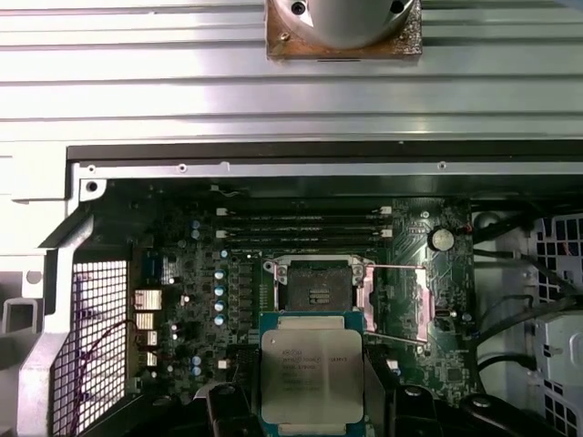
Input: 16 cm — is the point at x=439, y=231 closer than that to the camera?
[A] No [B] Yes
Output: A
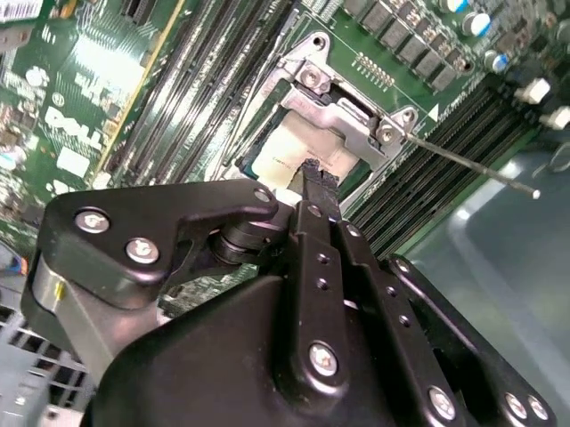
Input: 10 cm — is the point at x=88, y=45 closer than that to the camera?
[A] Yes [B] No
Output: B
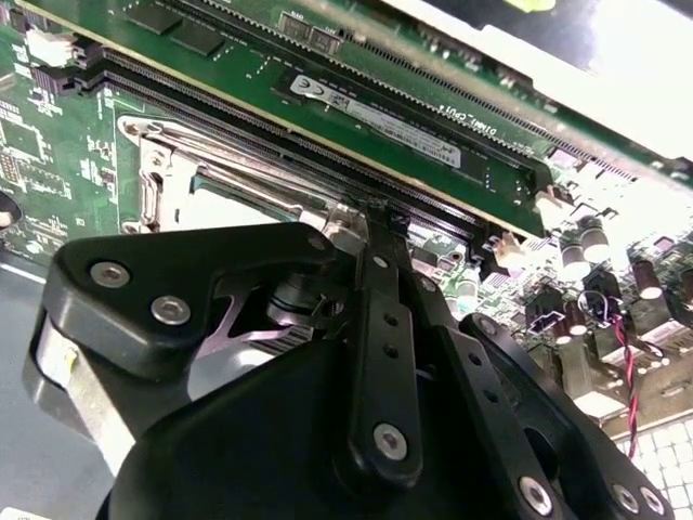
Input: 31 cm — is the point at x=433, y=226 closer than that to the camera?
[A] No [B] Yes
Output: B
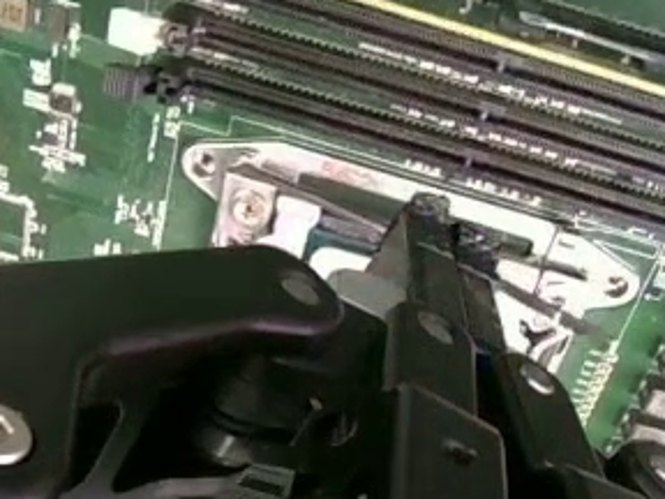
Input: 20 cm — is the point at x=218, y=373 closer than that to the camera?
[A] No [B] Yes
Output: B
